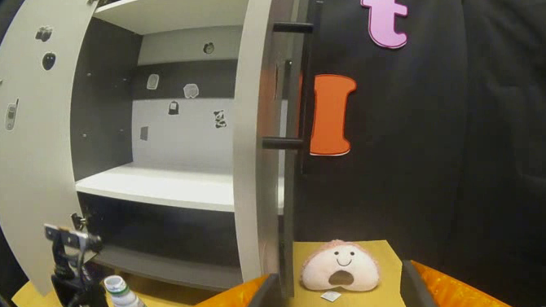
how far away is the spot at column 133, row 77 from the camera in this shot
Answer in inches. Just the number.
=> 28.4
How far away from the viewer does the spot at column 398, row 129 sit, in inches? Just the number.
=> 34.7
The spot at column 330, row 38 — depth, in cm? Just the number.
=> 87.1
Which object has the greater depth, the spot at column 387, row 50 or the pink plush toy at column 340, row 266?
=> spot at column 387, row 50
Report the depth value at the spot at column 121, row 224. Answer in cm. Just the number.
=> 69.6
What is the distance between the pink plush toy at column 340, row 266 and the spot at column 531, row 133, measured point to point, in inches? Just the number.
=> 31.8
